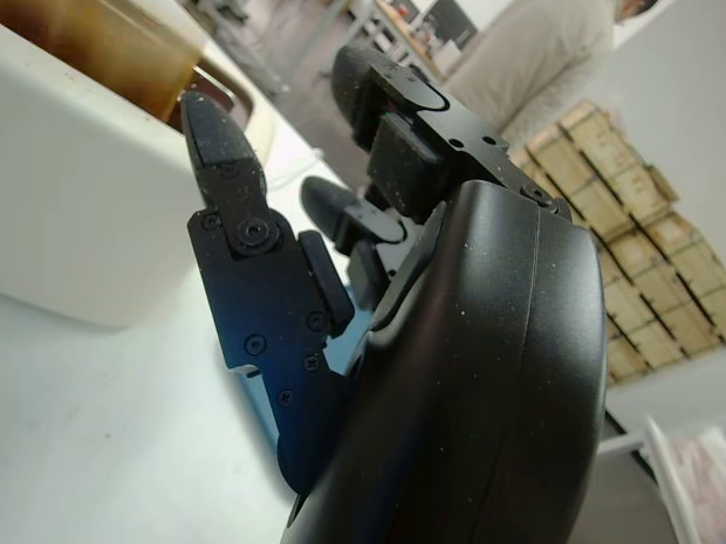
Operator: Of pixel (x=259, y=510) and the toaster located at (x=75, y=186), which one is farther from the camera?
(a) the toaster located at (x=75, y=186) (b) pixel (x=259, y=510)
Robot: b
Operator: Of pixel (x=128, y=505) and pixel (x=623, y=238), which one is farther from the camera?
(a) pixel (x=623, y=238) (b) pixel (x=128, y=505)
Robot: a
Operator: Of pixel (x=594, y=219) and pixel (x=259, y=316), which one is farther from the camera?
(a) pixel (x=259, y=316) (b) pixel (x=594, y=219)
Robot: b
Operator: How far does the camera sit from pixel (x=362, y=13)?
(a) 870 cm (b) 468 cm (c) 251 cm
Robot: c
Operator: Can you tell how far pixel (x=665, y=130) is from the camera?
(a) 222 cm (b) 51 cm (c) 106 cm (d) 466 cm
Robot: a
